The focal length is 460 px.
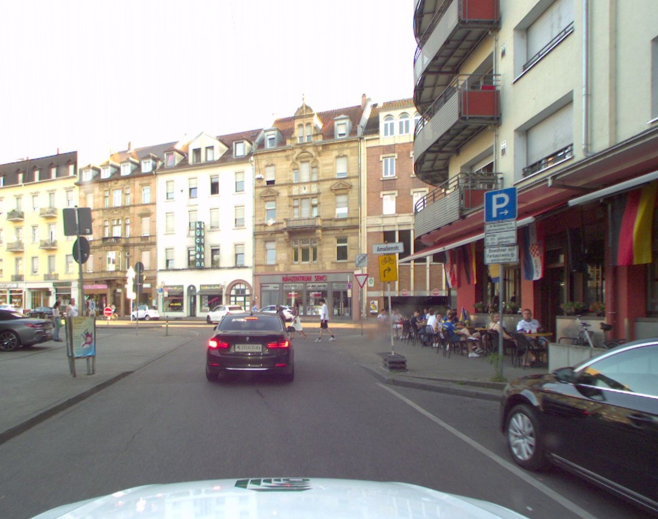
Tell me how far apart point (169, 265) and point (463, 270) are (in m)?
40.1

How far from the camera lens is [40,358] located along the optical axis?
1213 centimetres

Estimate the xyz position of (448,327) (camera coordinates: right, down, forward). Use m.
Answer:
(3.21, 1.90, 13.10)

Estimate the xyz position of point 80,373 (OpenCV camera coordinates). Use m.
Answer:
(-5.40, 2.42, 9.11)

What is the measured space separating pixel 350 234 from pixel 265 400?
3678cm

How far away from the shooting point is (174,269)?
47873 mm

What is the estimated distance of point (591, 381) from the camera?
404cm

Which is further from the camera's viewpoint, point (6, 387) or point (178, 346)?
point (178, 346)

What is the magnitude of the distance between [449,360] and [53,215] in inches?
2166

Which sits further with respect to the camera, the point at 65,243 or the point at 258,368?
the point at 65,243

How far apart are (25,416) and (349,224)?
38829 millimetres

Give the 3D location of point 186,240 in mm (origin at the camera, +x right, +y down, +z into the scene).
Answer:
(-15452, -2028, 47862)

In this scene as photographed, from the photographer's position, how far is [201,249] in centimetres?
4616

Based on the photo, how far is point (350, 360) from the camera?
13.2 meters

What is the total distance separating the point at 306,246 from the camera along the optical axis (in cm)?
4444

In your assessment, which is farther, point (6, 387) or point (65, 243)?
point (65, 243)

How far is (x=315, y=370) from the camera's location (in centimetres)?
1067

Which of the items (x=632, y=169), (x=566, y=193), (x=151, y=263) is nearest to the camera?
(x=632, y=169)

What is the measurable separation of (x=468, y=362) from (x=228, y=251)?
123 ft

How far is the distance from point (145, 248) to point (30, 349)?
36781 mm

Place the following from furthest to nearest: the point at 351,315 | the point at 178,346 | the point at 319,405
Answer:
the point at 351,315 → the point at 178,346 → the point at 319,405

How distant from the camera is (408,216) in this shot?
139ft

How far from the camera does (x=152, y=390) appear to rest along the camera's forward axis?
7.90 meters
